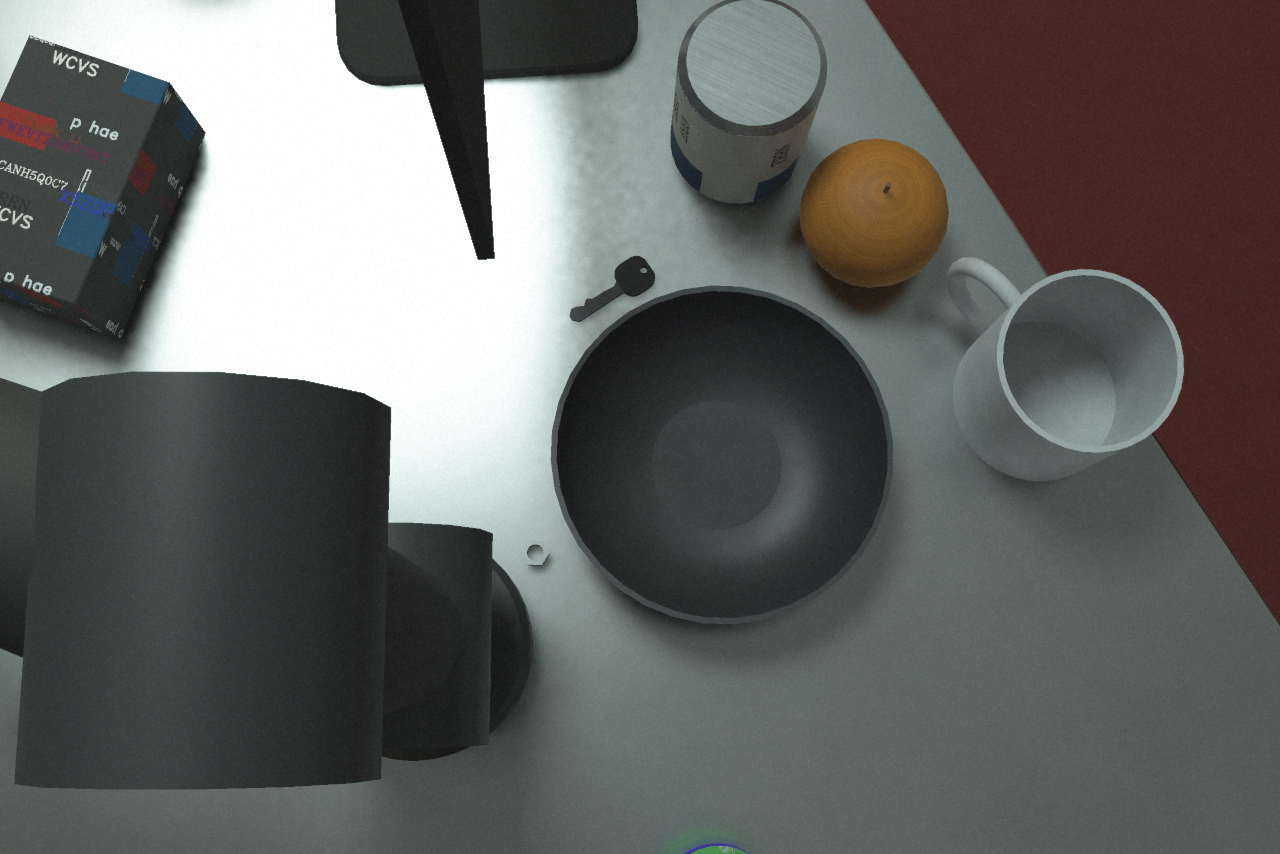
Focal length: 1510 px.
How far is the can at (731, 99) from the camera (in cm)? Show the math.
Real size ~ 7.1 cm
Opposite edges: (674, 93), (816, 108)
Apparent size = sqrt((816 - 674)**2 + (108 - 93)**2) = 143 px
Depth = focal length * real size / apparent size = 1510 * 7.1 / 143 = 75.0 cm
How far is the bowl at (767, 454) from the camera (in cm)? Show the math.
Real size ~ 17.5 cm
Opposite edges: (551, 454), (892, 454)
Apparent size = 892 - 551 = 341 px
Depth = focal length * real size / apparent size = 1510 * 17.5 / 341 = 77.5 cm
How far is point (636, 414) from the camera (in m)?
0.82
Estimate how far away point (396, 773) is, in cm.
78.7
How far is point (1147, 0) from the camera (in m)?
1.71
